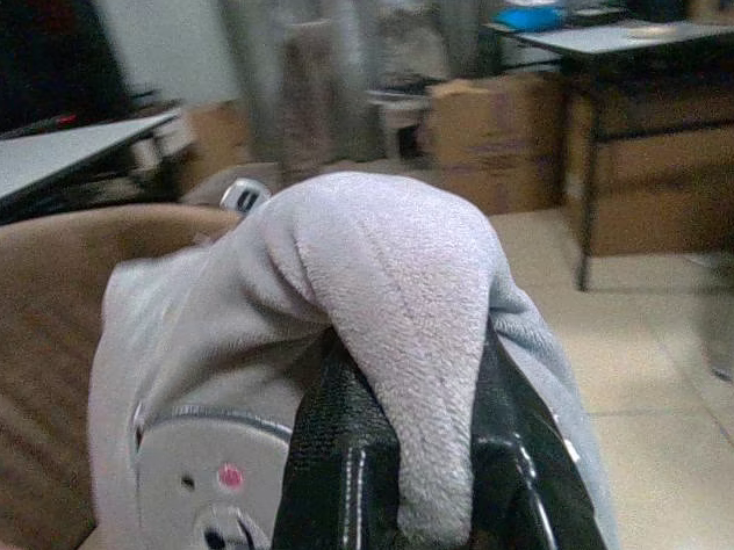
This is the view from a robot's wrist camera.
Q: Depth ordering question: pixel <288, 236> in front of pixel <714, 454> relative to the camera?
A: No
B: Yes
A: B
Q: Of pixel <483, 308> and pixel <225, 492>, which is a longer way from the camera?
A: pixel <225, 492>
B: pixel <483, 308>
A: A
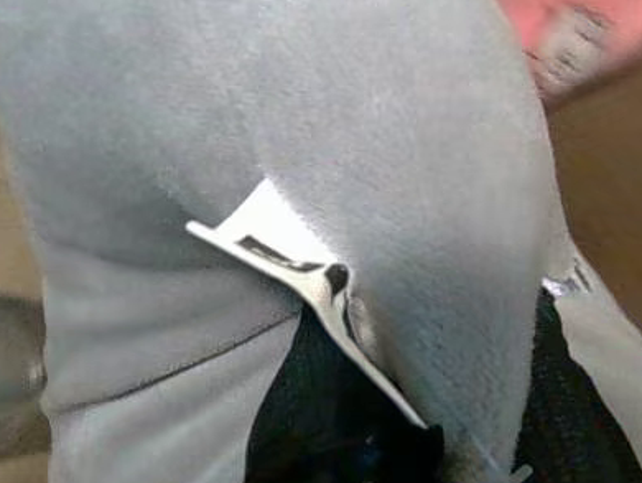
Q: Depth ordering question: pixel <231, 338> in front of pixel <548, 363> relative to the camera?
A: No
B: Yes
A: A
Q: Of pixel <323, 159> and pixel <116, 254>, which is a longer way from the camera?
A: pixel <323, 159>
B: pixel <116, 254>
A: B
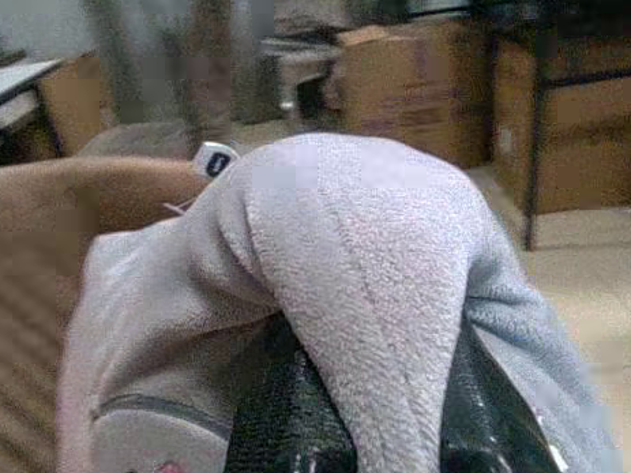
Q: Depth ordering question: pixel <534, 363> in front of pixel <341, 372> relative to the camera?
A: No
B: Yes
A: A
Q: Of pixel <303, 150> and pixel <323, 325>, which is a longer way from the camera?
A: pixel <303, 150>
B: pixel <323, 325>
A: A
